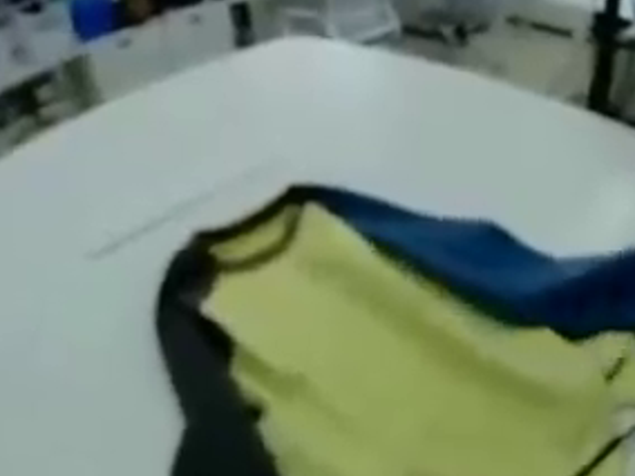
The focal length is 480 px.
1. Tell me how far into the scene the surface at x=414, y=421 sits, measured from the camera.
29.2 cm
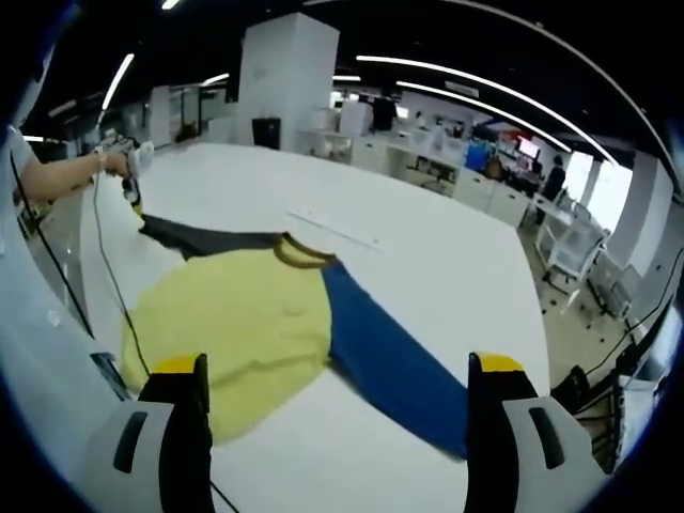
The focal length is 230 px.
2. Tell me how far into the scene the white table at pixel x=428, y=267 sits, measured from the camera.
48.8 cm
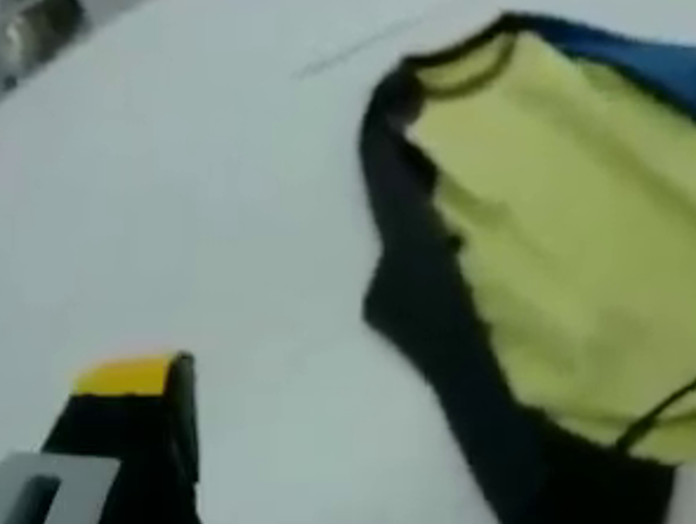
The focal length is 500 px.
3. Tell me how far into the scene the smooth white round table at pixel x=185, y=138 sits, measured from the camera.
54.1 cm
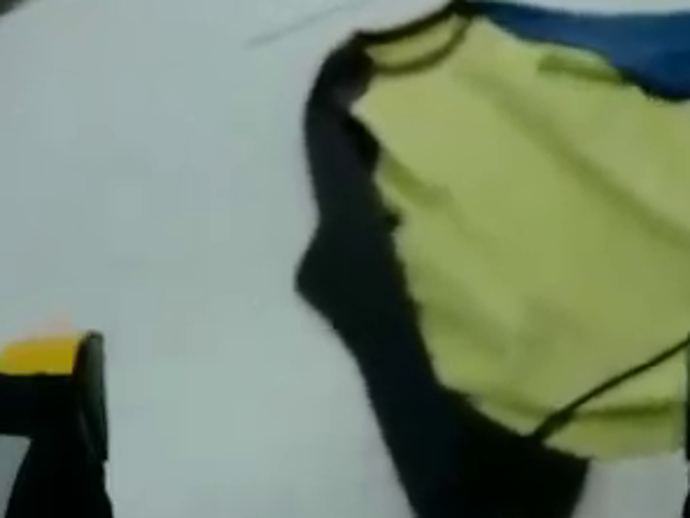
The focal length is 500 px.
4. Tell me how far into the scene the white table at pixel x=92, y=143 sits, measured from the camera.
47.8 cm
